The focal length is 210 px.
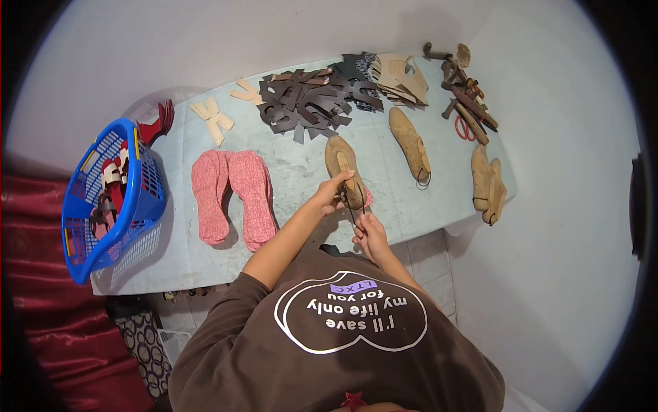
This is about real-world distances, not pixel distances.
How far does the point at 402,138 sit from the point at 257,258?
0.512 metres

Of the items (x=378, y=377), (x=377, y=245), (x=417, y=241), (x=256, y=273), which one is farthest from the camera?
(x=417, y=241)

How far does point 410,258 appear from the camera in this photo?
4.238ft

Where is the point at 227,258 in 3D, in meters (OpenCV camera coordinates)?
(-0.273, 0.147, 0.550)

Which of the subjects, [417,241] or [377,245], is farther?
[417,241]

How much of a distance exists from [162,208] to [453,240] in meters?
1.583

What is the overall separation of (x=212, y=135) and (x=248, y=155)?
20.8 centimetres

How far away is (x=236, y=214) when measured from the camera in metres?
0.572

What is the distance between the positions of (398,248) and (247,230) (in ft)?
3.502

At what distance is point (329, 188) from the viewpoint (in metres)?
0.442

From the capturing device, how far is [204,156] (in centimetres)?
53.0

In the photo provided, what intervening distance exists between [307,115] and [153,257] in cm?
70.1

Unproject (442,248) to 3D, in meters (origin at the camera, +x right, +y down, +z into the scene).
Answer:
(0.839, 0.292, 1.301)

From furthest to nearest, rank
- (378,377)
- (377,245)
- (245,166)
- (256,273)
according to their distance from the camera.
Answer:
(245,166), (377,245), (256,273), (378,377)

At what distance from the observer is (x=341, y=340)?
0.167m

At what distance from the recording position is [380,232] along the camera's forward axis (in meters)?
0.444

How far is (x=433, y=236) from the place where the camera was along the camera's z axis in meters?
1.288

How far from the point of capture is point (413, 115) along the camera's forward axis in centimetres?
63.4

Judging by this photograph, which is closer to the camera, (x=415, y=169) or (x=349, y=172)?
(x=349, y=172)

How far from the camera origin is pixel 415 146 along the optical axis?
21.50 inches

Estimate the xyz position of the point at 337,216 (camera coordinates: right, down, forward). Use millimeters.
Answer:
(38, 26, 578)

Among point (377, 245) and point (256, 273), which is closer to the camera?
point (256, 273)

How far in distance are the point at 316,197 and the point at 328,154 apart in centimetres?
17.5
